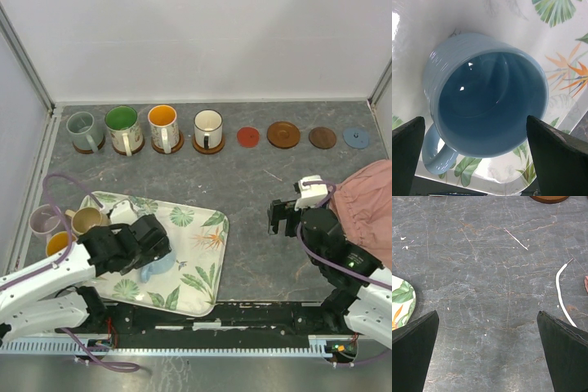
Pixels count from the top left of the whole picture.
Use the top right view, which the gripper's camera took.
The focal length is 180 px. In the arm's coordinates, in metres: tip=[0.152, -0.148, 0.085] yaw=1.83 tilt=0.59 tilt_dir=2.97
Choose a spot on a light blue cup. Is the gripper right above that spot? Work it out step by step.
Light blue cup: pixel (486, 96)
Where the gripper would land: (460, 97)
Offset right in the image: about 0.031 m
Offset up in the image: about -0.001 m
Image right, in the arm's axes = (cos(yaw), sin(yaw)) = (cos(1.83), sin(1.83)) = (-0.256, 0.967)
Image up, in the arm's axes = (-sin(yaw), cos(yaw)) = (-0.967, -0.256)
Move = offset right * image right + offset up * image up = 0.031 * (-0.256, 0.967) + (-0.001) * (-0.967, -0.256) = (-0.007, 0.030) m
New position = tip + move = (0.152, -0.148) + (-0.007, 0.030) = (0.145, -0.118) m
Length of the move = sqrt((-0.007)^2 + 0.030^2) = 0.031 m
Lined up (within 0.02 m)? 0.031 >= 0.02, so no
